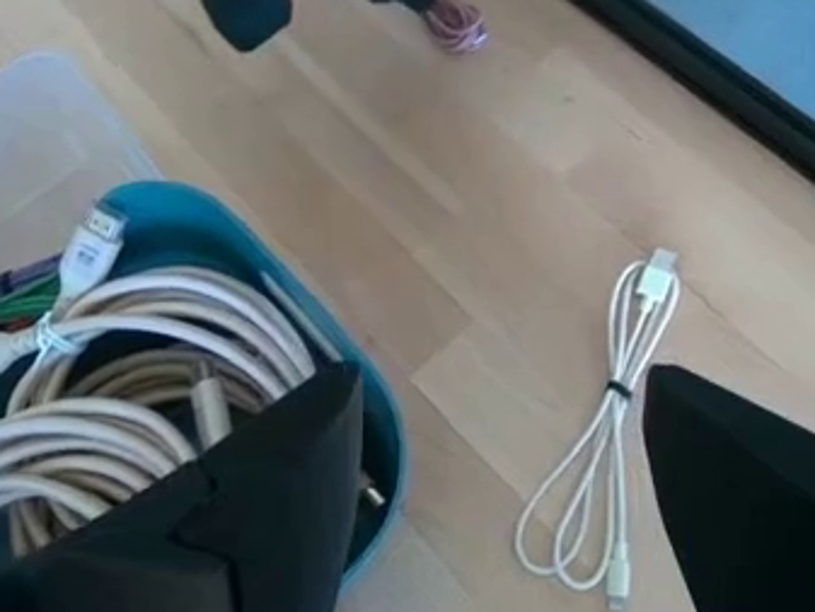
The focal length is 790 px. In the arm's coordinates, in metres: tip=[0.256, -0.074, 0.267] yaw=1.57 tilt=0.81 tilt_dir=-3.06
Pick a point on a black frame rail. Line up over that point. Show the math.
Black frame rail: pixel (804, 136)
Going straight down, the gripper lands at: (509, 567)
Offset right in the picture ≈ 0.172 m
Offset up in the picture ≈ 0.222 m
Picture right, in the arm's axes = (cos(yaw), sin(yaw)) = (cos(1.57), sin(1.57)) = (0.001, 1.000)
Picture up, in the arm's axes = (-sin(yaw), cos(yaw)) = (-1.000, 0.001)
Move = offset right · picture right + offset up · picture up = 0.172 · (0.001, 1.000) + 0.222 · (-1.000, 0.001) = (-0.222, 0.172) m
Target = tip + move = (0.256, -0.074) + (-0.222, 0.172) = (0.034, 0.098) m
Distance to move = √((-0.222)² + 0.172²) = 0.281 m
Already lined up (within 0.02 m)? 0.281 ≥ 0.02, so no
